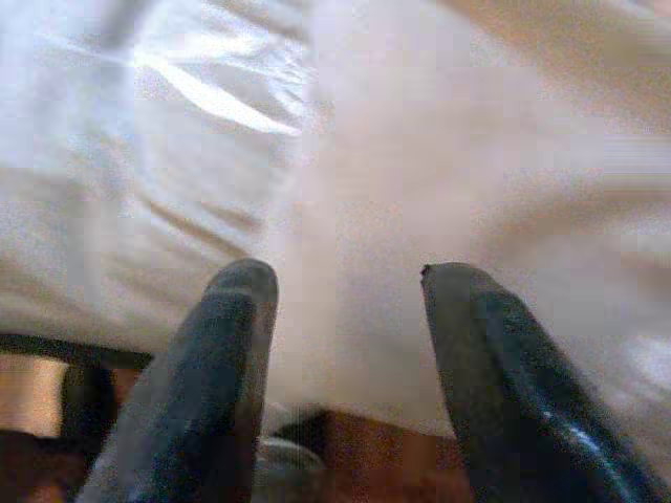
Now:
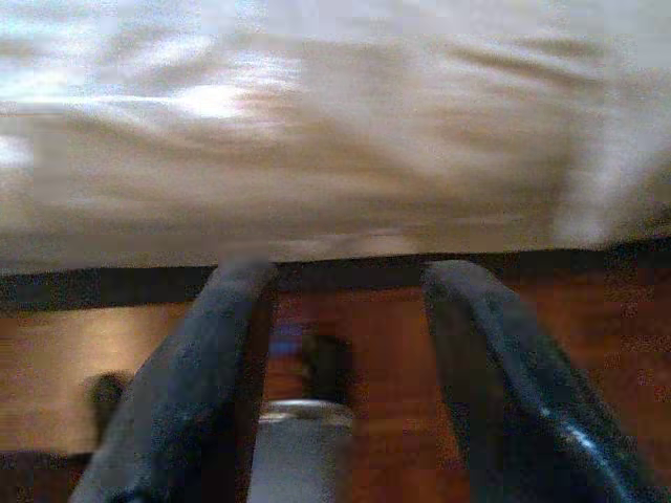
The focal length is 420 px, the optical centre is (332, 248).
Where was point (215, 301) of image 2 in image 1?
on the gripper
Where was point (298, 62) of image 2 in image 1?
out of view
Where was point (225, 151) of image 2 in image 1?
out of view
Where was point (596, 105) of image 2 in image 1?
hidden
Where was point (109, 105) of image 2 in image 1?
out of view
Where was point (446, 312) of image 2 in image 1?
on the gripper
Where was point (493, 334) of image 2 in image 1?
on the gripper
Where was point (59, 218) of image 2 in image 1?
out of view
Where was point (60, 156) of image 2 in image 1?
out of view
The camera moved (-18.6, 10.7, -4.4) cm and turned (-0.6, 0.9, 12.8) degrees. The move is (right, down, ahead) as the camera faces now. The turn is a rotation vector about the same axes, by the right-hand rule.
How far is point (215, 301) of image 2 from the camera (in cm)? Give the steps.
Same point in image 1: it moves with the camera, so can't triangulate
Depth ≈ 7.1 cm
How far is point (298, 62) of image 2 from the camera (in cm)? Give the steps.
Same point in image 1: out of view, so can't triangulate
Depth ≈ 26.5 cm
